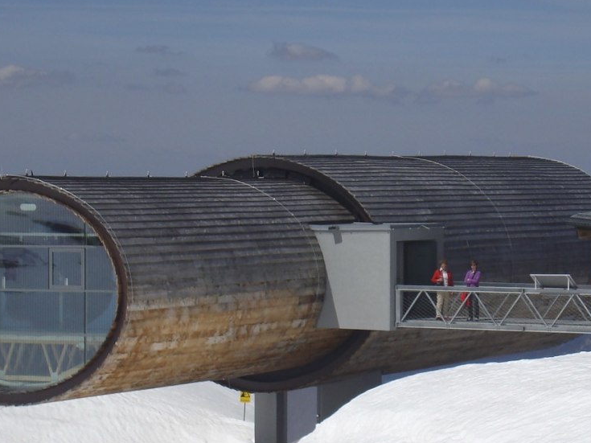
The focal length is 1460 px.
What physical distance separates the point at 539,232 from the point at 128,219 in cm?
1316

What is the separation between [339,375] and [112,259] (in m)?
7.63

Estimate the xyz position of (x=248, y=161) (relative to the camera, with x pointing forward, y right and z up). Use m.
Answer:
(36.54, -1.17, 1.50)

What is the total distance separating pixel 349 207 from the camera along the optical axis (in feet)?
115

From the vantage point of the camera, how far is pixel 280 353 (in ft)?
107

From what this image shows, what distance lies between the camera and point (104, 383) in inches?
1157

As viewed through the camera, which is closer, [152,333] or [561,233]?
[152,333]

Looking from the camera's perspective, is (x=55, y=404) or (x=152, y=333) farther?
(x=55, y=404)

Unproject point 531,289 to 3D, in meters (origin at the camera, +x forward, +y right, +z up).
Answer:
(31.77, 5.16, -1.50)

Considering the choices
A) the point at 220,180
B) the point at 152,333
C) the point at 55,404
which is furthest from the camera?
the point at 55,404

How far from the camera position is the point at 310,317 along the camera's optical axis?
32675mm

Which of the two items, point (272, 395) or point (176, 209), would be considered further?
point (272, 395)

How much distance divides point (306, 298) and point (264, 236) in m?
1.74

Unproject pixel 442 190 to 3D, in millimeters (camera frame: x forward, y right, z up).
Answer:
(37690, 3808, 793)

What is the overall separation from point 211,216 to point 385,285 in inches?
163

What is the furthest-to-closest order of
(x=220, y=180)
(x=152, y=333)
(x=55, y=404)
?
(x=55, y=404)
(x=220, y=180)
(x=152, y=333)

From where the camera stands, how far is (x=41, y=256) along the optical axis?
30746 millimetres

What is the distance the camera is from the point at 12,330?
3119cm

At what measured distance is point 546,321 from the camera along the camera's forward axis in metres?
31.4

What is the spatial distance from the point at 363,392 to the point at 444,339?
2.41 metres

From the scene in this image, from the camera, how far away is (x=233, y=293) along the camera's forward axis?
30302 mm

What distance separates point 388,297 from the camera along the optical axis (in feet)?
106

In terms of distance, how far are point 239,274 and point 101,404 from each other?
1663cm
